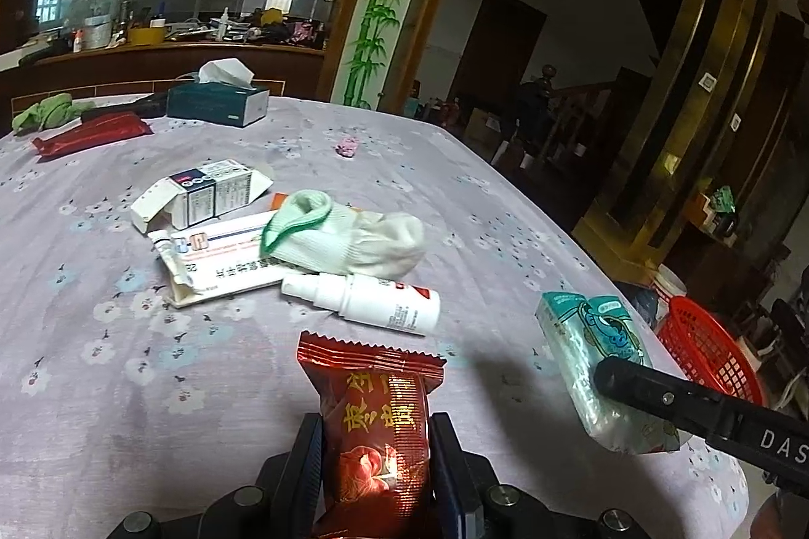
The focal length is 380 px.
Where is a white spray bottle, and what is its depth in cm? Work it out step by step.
Pixel: (364, 301)
Edge pixels: (281, 283), (438, 315)
Size in pixels = sqrt((438 - 281)^2 + (315 - 283)^2) = 160 px
True size: about 10.0 cm
Distance = focal length * true size / size in pixels = 380 * 10.0 / 160 = 23.8 cm
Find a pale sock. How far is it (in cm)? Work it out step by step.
Pixel: (349, 240)
Edge pixels: (269, 219), (421, 259)
Size in pixels = sqrt((421 - 269)^2 + (259 - 219)^2) = 157 px
True size: about 10.3 cm
Distance = focal length * true size / size in pixels = 380 * 10.3 / 157 = 24.9 cm
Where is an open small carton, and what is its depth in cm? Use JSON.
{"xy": [201, 200], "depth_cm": 27.2}
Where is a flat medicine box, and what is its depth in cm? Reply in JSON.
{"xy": [220, 267], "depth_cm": 22.3}
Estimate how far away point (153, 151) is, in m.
0.37
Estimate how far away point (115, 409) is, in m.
0.15
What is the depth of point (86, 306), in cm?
19.1
